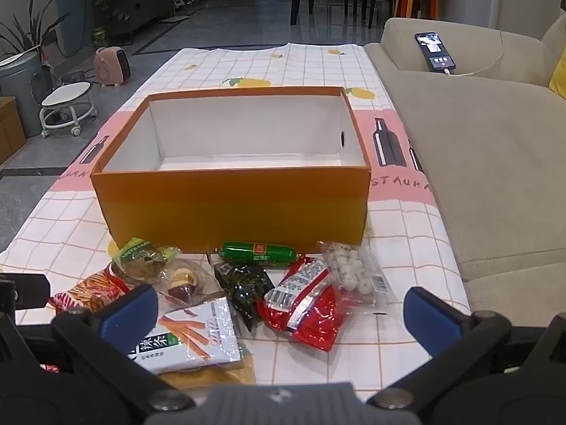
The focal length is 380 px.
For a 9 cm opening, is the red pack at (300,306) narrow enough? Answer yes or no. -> yes
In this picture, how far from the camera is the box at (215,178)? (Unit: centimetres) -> 37.0 cm
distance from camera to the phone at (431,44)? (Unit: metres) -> 0.991 m
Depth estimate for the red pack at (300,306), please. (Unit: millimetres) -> 333 mm
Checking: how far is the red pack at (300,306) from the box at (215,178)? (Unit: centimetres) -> 14.7 cm
